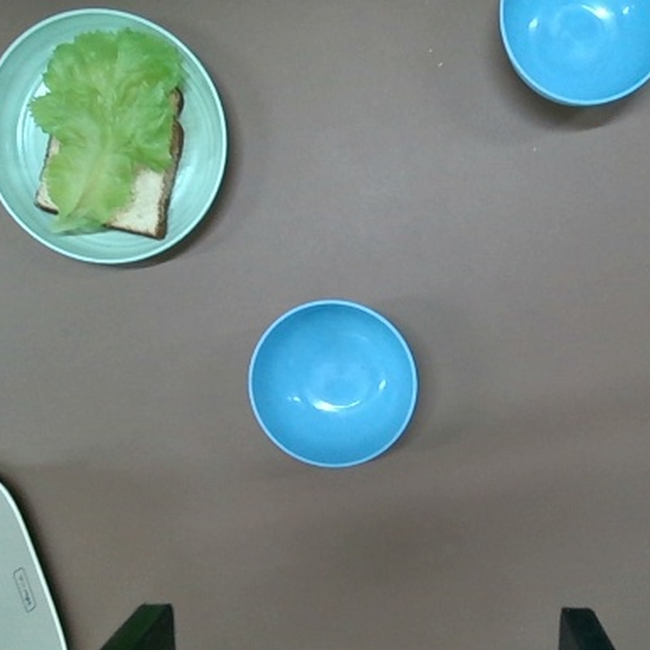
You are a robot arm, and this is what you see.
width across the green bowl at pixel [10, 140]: 0.21 metres
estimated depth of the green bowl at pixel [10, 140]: 0.55 metres
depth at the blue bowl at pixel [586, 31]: 0.54 metres
